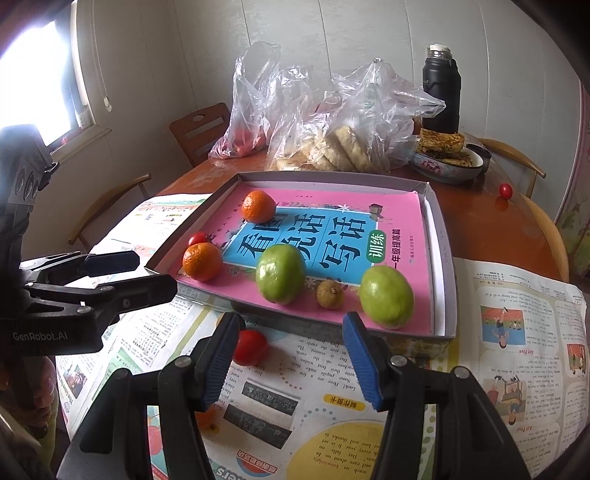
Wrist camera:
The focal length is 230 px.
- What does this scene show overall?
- A wooden table is partly covered with newspaper, and a shallow box on it holds several pieces of produce. Behind the box are clear plastic bags of food, a bowl and a dark flask. Black robotic gripper parts reach in from the left and bottom of the view.
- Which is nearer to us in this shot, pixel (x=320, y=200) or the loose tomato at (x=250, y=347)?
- the loose tomato at (x=250, y=347)
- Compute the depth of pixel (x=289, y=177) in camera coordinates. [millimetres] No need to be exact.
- About 336 mm.
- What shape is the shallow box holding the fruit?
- It is rectangular.
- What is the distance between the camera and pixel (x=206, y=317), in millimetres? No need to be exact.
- The depth is 209 mm.
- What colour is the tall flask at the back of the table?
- Black
